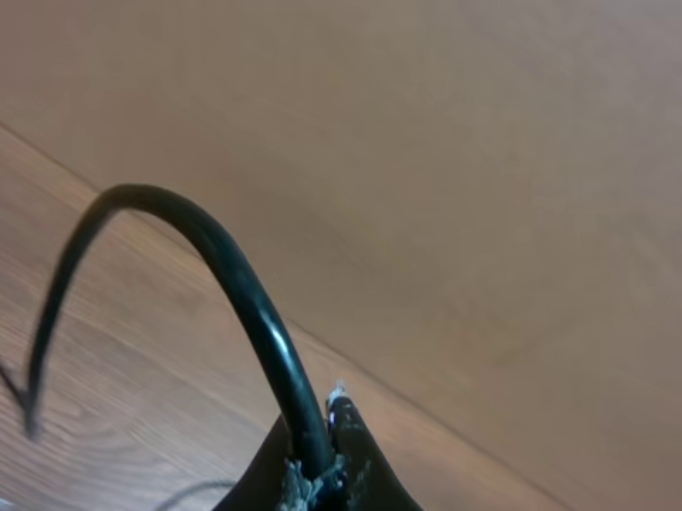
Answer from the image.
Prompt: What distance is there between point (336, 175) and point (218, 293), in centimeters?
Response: 27.2 cm

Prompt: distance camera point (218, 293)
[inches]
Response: 26.1 in

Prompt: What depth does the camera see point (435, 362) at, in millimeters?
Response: 653 mm

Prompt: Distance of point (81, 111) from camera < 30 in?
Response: yes

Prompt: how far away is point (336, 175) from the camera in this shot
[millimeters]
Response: 506 mm

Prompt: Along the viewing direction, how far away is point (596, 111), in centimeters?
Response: 38.1 cm

